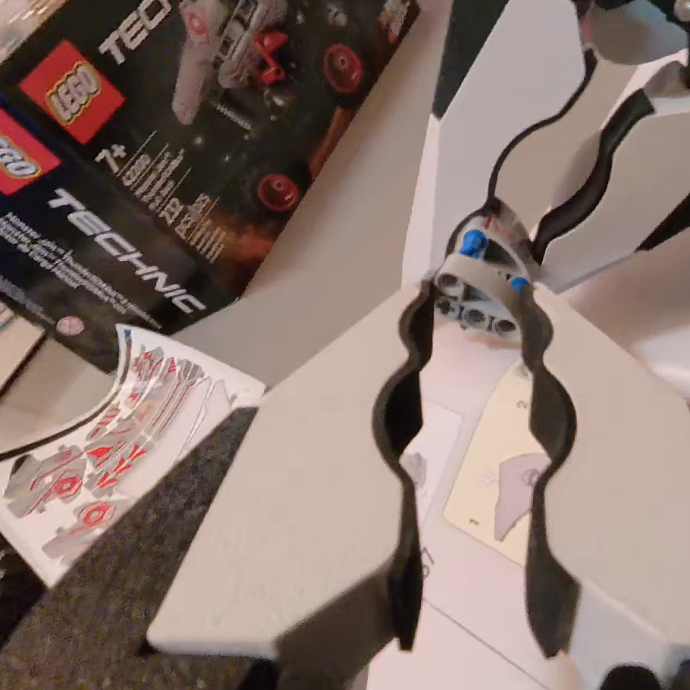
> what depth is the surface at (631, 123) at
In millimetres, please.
It's roughly 145 mm from the lens.
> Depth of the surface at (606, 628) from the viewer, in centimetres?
6.2 cm or so.
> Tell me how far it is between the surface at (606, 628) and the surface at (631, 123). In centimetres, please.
That's roughly 12.9 cm.
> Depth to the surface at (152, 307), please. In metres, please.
Depth: 0.354 m.
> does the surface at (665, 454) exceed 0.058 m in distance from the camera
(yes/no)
Yes.
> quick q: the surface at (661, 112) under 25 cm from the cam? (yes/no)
Yes.
